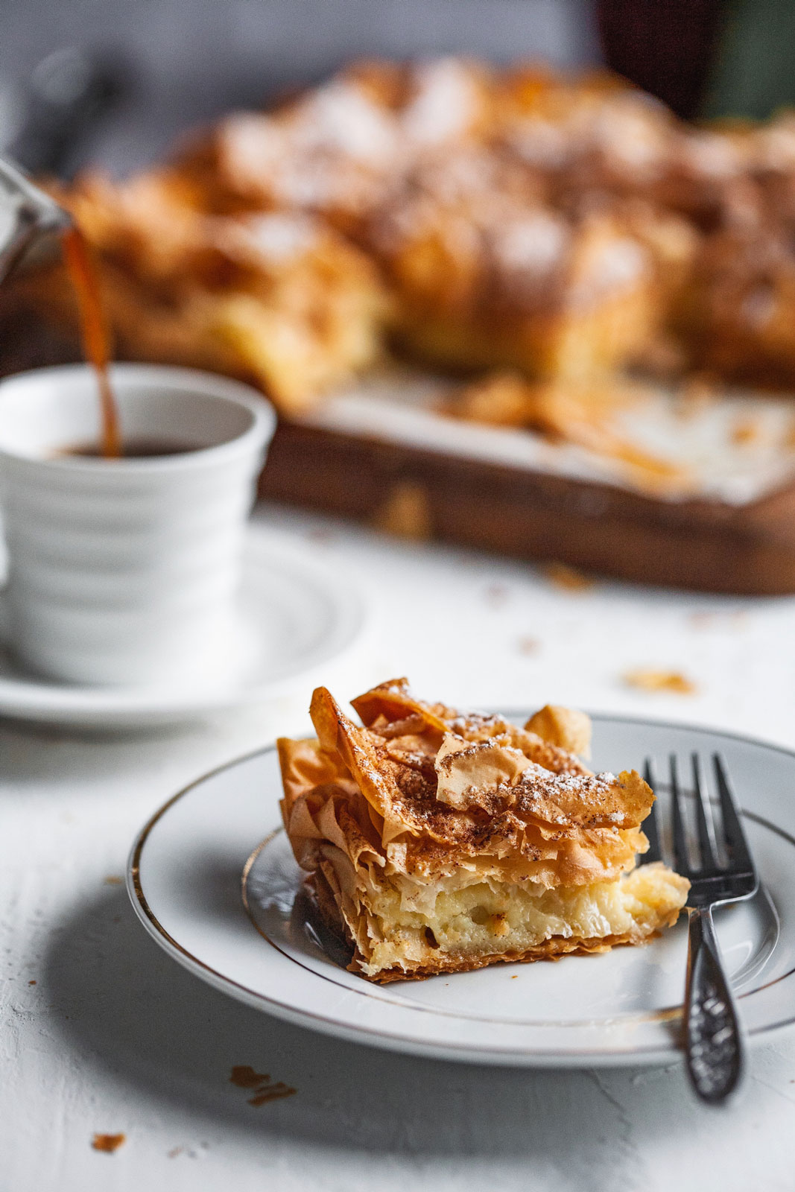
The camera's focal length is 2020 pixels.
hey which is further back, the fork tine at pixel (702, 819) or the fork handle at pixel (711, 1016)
The fork tine.
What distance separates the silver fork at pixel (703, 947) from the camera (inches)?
Roughly 18.0 in.
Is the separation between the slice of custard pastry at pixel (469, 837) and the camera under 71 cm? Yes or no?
Yes.
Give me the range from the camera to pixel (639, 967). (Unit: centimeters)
Roughly 47.4 cm.
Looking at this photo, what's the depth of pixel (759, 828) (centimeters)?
Roughly 52.4 cm.
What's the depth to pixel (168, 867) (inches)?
Roughly 19.2 in.
